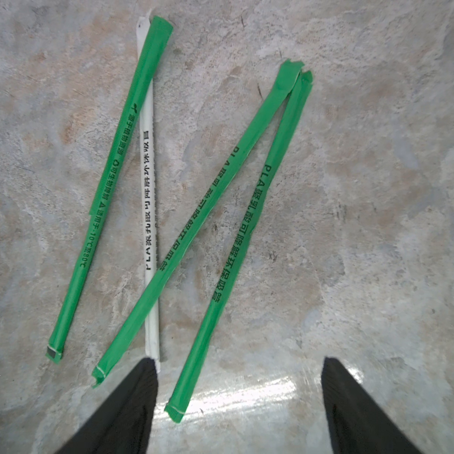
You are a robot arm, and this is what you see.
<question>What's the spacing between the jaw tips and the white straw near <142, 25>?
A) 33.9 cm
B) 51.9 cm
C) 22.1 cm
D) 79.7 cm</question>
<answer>C</answer>
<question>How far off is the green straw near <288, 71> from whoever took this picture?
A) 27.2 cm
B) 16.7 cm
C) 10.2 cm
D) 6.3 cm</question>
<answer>B</answer>
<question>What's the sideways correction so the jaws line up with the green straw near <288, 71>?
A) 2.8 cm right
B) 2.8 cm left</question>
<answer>A</answer>
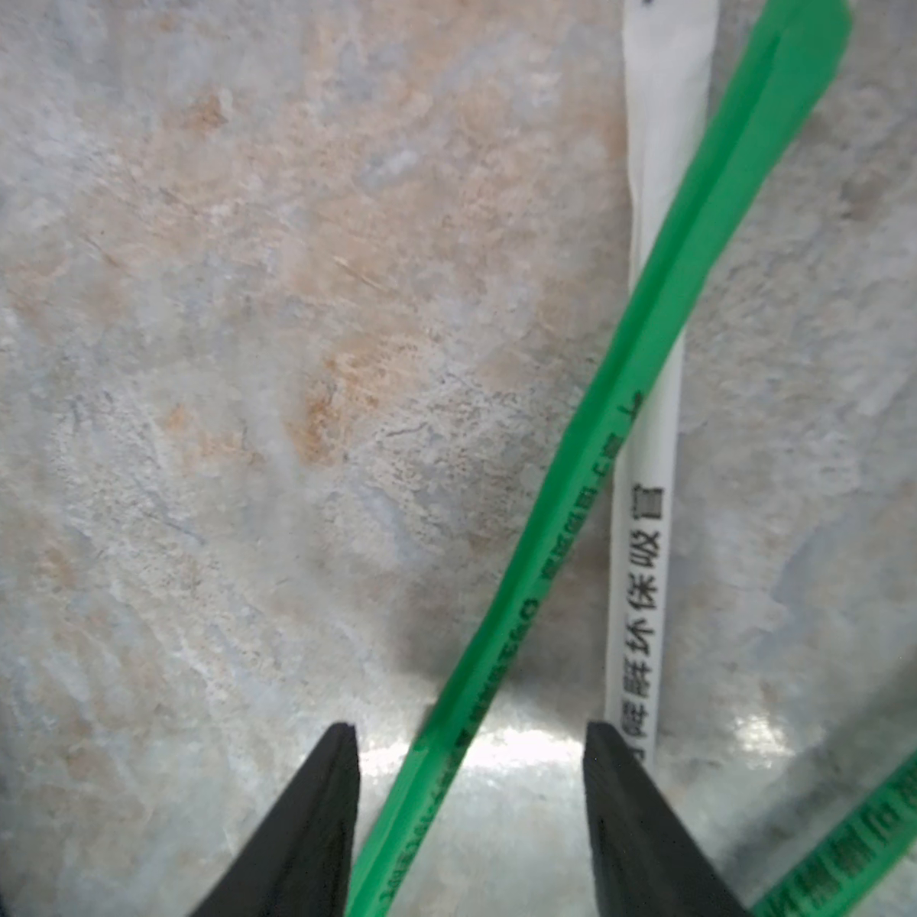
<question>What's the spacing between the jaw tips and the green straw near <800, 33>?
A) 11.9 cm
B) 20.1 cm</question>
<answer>A</answer>
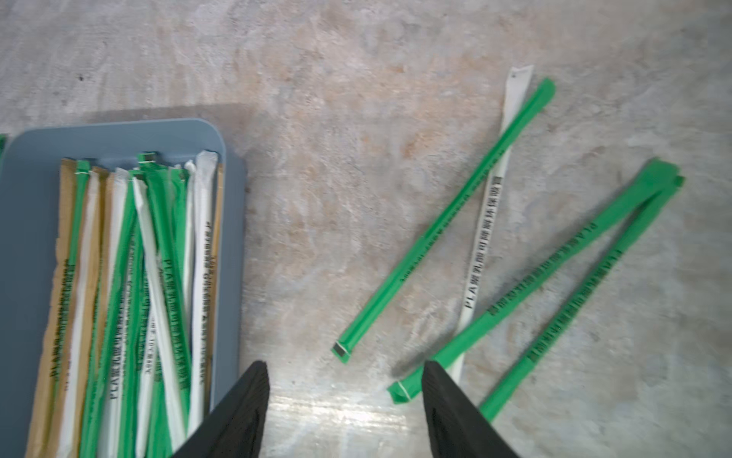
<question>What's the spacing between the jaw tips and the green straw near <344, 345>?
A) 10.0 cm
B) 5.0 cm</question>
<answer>A</answer>
